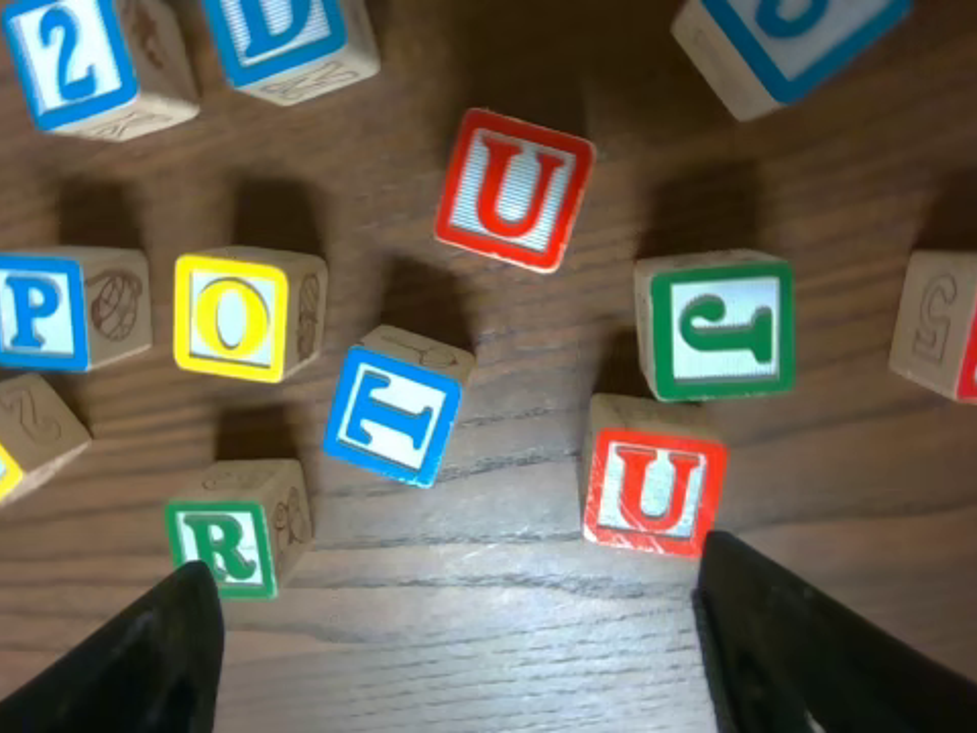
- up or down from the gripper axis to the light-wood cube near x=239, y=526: Down.
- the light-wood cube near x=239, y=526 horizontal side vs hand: Left.
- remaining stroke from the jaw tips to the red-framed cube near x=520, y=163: 8.0 centimetres.
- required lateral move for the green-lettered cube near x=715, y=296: Right.
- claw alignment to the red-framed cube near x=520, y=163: Right by 1.7 centimetres and up by 5.1 centimetres.
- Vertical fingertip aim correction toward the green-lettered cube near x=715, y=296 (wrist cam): Up.
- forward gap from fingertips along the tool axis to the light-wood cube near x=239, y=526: 7.3 centimetres.
